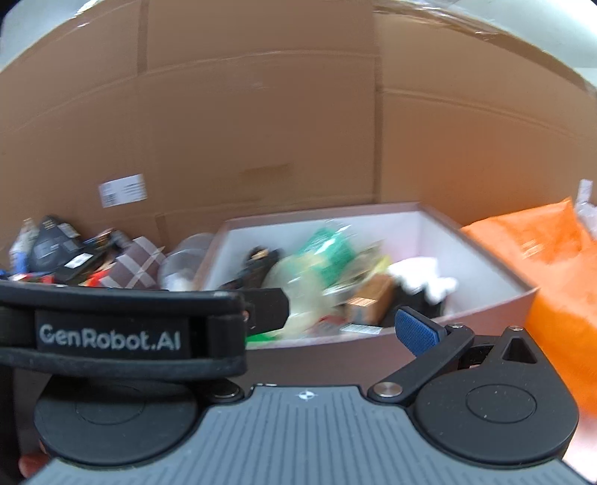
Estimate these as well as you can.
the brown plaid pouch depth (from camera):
12.6 inches.
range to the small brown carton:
10.5 inches.
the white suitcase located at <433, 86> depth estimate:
Not in this picture.
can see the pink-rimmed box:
1.
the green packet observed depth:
14.3 inches.
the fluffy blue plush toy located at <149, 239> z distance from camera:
No fluffy blue plush toy in view.
